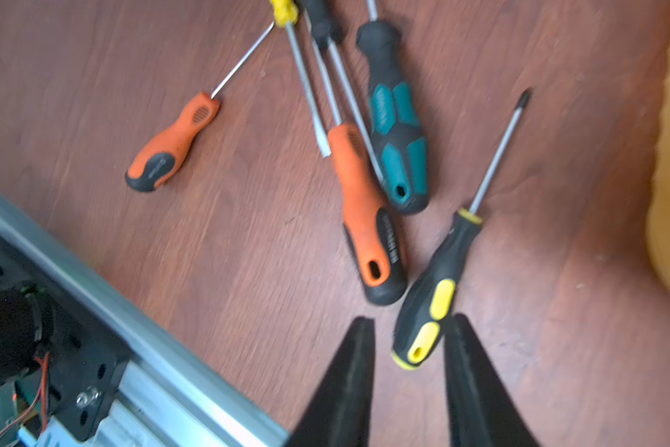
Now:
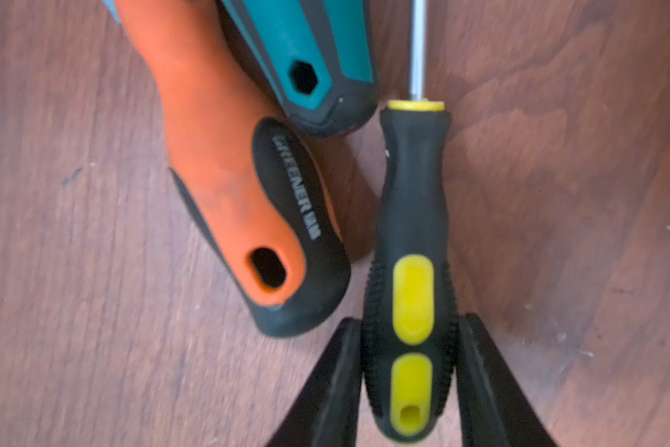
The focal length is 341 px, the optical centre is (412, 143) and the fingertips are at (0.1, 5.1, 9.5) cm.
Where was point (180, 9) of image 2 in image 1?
[357, 161]
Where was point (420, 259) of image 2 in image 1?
[450, 282]
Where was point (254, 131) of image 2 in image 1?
[376, 212]
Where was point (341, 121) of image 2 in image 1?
[412, 209]
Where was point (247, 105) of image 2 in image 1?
[375, 201]
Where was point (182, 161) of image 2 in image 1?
[348, 219]
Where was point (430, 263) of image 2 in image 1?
[454, 284]
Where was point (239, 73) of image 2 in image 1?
[375, 188]
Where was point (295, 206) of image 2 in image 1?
[387, 247]
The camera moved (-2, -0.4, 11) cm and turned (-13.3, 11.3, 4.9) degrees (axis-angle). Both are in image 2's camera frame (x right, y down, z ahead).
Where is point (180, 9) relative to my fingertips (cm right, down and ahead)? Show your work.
Match in image 1: (357, 161)
Lens distortion: small
Without the rotation = (357, 161) rotated by (13.3, -11.3, -4.9) degrees = (282, 88)
Parallax in x = 282 - 180 = 102 px
Pixels from centre = 282 - 412 = -130 px
Depth = (focal length * move right - pixels from centre * move ahead) / parallax = (341 * (-2) - (-130) * 11) / 102 = (-682 - (-1430)) / 102 = 748 / 102 = 7.3 cm
Right of the camera ~ -5.0 cm
Down from the camera ~ -2.7 cm
Offset = (right, down, depth) - fingertips = (-5.0, -2.7, 7.3) - (0.1, 5.1, 9.5) = (-5.1, -7.8, -2.2) cm
Between the fingers? no
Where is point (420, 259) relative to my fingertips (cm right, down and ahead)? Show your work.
Match in image 1: (450, 282)
Lens distortion: small, but non-square pixels can throw off triangulation
Depth ~ 8.3 cm
Right of the camera ~ 0.2 cm
Down from the camera ~ 2.6 cm
Offset = (right, down, depth) - fingertips = (0.2, 2.6, 8.3) - (0.1, 5.1, 9.5) = (0.1, -2.5, -1.2) cm
Between the fingers? no
